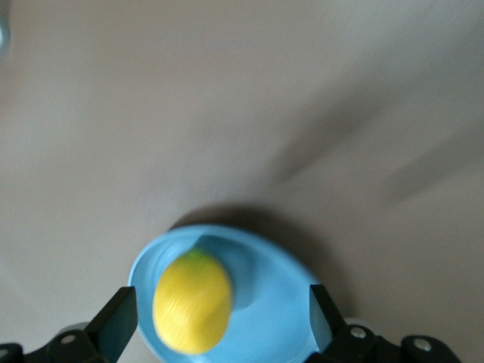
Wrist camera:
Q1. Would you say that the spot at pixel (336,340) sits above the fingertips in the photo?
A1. no

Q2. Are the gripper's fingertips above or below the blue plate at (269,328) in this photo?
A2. above

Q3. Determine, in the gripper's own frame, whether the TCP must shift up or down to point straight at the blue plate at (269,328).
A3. down

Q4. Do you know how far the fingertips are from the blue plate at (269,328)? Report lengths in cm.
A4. 13.1 cm

